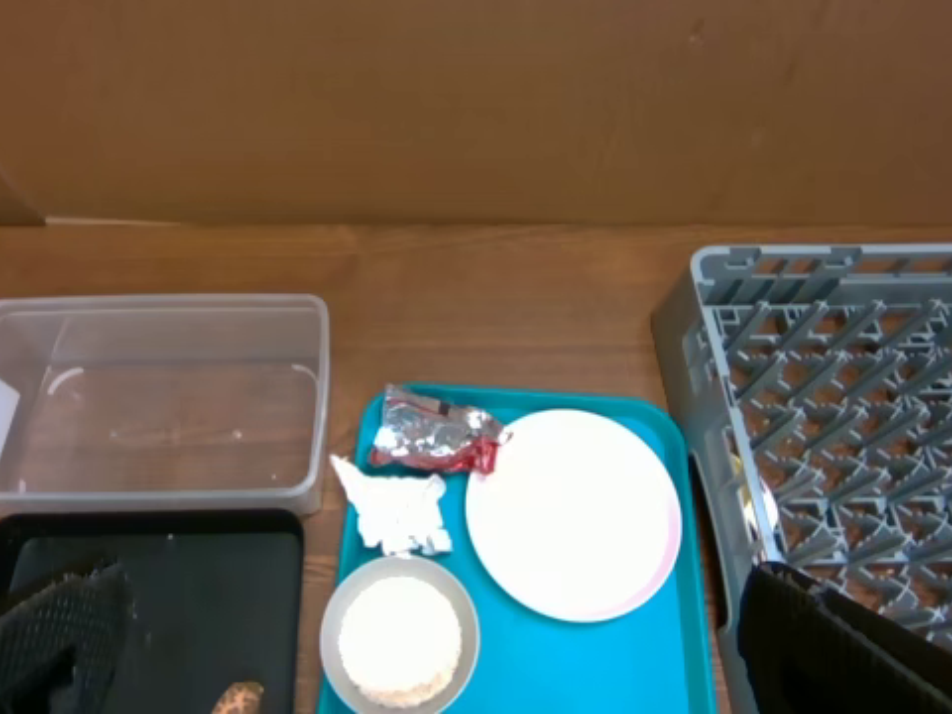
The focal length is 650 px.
The white plate seen at (574, 512) is approximately 0.175 m in width.
